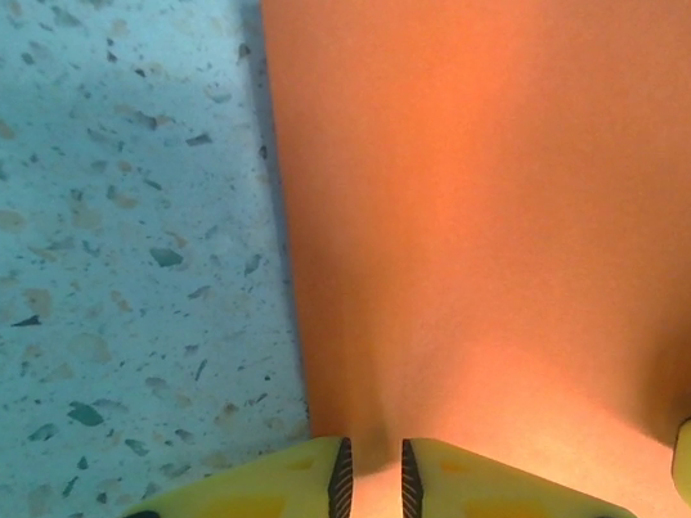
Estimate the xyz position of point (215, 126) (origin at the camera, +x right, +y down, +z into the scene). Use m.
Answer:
(-0.019, -0.019, 0.074)

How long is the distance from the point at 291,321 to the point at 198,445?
2.5 centimetres

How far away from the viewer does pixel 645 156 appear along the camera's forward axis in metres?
0.09

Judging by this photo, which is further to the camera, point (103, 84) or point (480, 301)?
point (480, 301)

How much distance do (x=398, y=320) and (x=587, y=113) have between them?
51 mm

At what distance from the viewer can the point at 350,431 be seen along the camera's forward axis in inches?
3.57

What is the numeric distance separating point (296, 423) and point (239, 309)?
24mm

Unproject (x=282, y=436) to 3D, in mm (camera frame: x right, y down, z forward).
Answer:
(-11, 31, 88)

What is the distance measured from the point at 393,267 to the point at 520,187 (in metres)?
0.03

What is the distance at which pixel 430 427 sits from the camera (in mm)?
95

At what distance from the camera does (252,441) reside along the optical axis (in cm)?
8.6

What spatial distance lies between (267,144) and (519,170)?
4.5 centimetres

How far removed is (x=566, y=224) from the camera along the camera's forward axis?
3.66 inches

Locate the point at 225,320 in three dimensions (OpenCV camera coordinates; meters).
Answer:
(-0.019, 0.010, 0.080)

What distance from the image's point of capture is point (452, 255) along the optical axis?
3.50 inches

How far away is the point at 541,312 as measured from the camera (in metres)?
0.10

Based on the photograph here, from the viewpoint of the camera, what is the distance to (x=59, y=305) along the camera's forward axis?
7.1cm

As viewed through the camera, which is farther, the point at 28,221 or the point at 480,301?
the point at 480,301

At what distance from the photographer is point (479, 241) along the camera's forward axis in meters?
0.09

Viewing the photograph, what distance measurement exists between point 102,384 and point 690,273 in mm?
109
